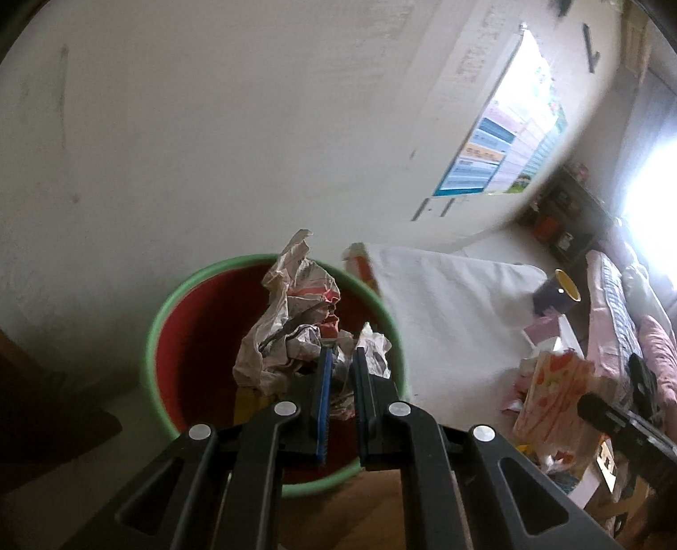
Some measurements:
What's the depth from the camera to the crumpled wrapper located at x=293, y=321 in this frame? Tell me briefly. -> The depth is 12.4 centimeters.
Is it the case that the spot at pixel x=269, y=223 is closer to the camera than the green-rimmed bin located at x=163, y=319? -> No.
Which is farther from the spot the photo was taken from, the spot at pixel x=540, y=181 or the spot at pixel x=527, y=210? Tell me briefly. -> The spot at pixel x=527, y=210, by depth.
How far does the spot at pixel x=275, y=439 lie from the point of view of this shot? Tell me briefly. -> I'd estimate 6.0 centimeters.
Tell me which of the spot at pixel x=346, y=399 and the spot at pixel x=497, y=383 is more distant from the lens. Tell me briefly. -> It's the spot at pixel x=497, y=383.
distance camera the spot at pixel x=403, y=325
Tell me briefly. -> I'd say 31.9 centimeters.
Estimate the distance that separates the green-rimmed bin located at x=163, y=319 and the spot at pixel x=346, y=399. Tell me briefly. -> Roughly 18.0 centimeters.
